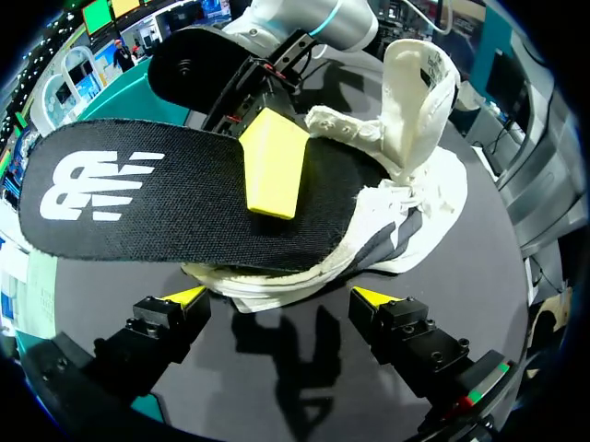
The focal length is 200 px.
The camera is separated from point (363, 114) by 0.30 metres.
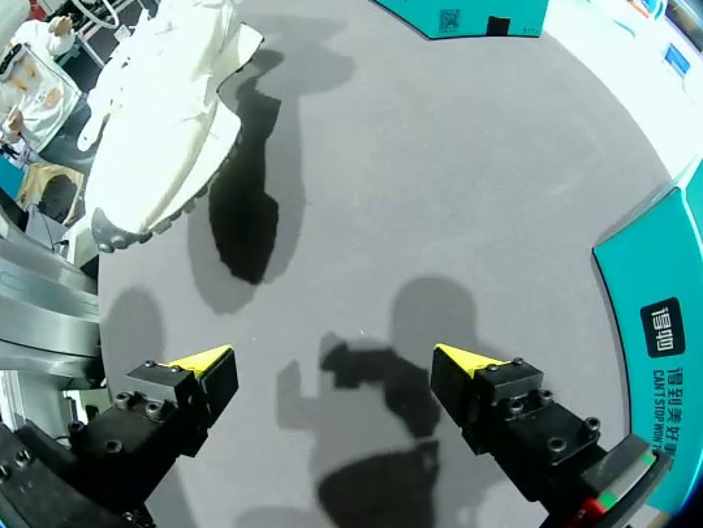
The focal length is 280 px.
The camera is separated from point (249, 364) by 0.23 metres.
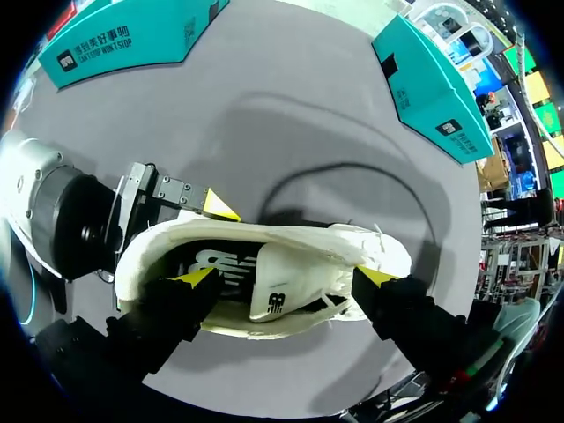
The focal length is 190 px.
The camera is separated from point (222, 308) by 0.12 metres.
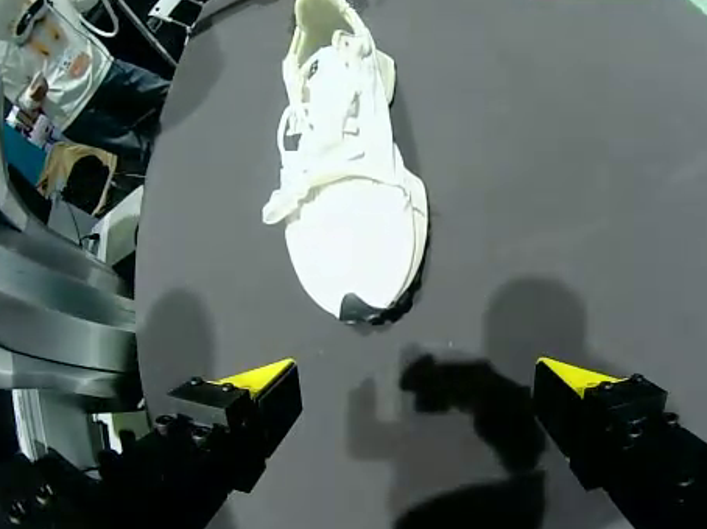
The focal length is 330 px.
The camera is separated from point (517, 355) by 0.20 metres.
